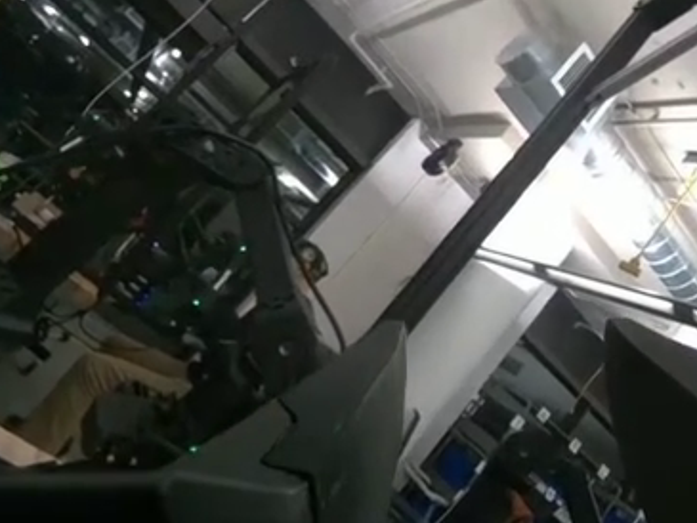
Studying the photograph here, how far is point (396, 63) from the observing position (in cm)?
494.3

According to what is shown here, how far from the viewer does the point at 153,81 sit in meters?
4.746

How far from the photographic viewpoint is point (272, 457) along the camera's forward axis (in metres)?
0.063

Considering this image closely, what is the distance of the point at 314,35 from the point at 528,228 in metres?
2.316

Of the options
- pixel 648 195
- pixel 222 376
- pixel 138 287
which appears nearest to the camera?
pixel 222 376

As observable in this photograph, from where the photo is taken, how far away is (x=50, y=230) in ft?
2.176

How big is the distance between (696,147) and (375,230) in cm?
265.0

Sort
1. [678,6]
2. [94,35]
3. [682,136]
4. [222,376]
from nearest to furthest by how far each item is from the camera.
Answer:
[222,376], [678,6], [682,136], [94,35]

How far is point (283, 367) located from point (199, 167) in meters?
0.223

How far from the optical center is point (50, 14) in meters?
4.557

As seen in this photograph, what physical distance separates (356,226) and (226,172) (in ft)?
14.589

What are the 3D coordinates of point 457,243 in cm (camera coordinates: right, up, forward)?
(14.3, 2.4, 79.7)

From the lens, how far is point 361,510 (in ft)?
0.251

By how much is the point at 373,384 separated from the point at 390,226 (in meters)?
5.059

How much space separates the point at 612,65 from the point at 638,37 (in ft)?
0.213

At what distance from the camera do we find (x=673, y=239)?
3460 mm

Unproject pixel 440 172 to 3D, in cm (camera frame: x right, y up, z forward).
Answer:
(77.3, 74.3, 510.0)

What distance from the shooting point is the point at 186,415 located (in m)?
0.607

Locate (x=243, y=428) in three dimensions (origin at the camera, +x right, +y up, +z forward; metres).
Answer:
(-0.011, -0.018, 0.071)

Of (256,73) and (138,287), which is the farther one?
(256,73)

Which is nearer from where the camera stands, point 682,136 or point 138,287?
point 138,287

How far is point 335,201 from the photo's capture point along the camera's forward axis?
16.698 feet

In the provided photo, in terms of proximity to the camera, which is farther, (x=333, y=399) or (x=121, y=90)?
(x=121, y=90)
